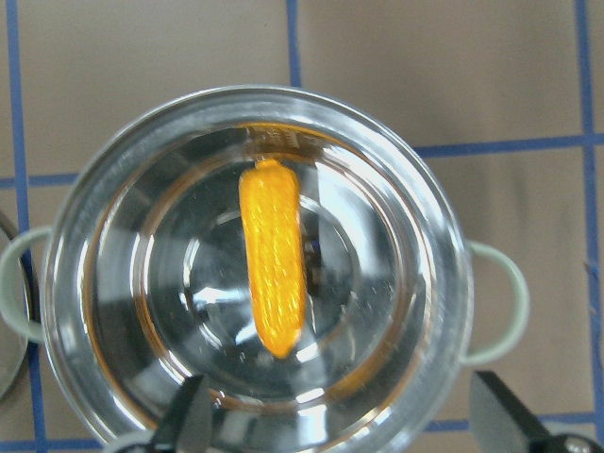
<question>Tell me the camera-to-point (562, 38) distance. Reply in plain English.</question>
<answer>35.9 centimeters or so.</answer>
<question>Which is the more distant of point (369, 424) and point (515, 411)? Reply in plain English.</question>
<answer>Point (369, 424) is more distant.</answer>
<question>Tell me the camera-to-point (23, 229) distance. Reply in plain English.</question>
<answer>I'd estimate 37.8 centimeters.</answer>
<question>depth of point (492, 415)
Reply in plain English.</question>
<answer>Point (492, 415) sits about 12.2 centimeters away.</answer>
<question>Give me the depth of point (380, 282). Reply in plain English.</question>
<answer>31.6 centimeters or so.</answer>
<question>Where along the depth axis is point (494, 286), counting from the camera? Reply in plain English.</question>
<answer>Looks like 36.4 centimeters.</answer>
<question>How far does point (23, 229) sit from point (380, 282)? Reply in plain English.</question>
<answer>I'd say 30.9 centimeters.</answer>
